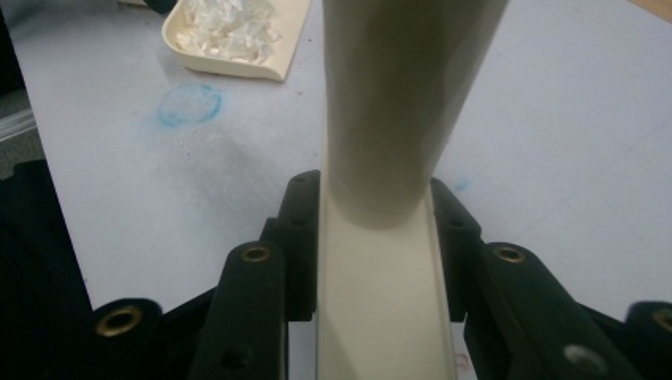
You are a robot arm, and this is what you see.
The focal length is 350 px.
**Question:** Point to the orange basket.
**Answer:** no orange basket visible

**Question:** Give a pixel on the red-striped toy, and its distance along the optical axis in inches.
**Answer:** no red-striped toy in this image

**Question:** Please tell me the depth of the point at <159, 129> as seen from the camera. Give it in inches. No need to be exact. Digits only.
**Answer:** 10

**Question:** Compute the norm of the vector from the point at <335, 336> to the point at <281, 64>. Give it in inches. No need to be exact. Digits only.
**Answer:** 10

**Question:** Between the dustpan at <233, 37> and the point at <149, 21>, what's the distance (inches)? No need to be exact. Digits only.
**Answer:** 4

